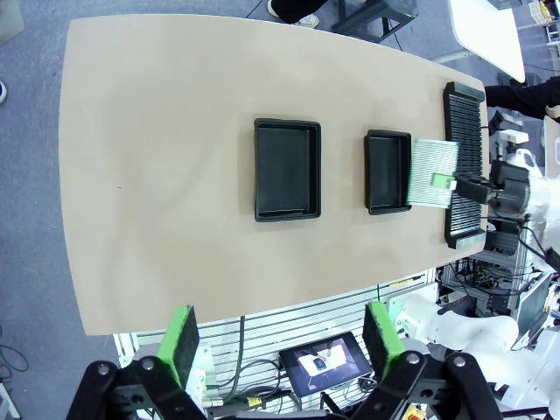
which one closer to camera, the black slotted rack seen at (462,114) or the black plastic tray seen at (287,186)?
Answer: black plastic tray
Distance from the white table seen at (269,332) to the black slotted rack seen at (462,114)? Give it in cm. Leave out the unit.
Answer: 83.8
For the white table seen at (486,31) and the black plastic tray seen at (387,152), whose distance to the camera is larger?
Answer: white table
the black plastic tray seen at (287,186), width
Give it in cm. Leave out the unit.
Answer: 12.7
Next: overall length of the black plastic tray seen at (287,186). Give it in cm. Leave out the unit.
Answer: 18.7
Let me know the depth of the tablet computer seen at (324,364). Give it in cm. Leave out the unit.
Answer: 81.8
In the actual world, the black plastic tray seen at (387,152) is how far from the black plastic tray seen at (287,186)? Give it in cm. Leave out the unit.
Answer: 27.4
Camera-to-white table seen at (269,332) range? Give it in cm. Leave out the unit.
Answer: 81.1
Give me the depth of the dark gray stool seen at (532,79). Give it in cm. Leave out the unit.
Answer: 220.6
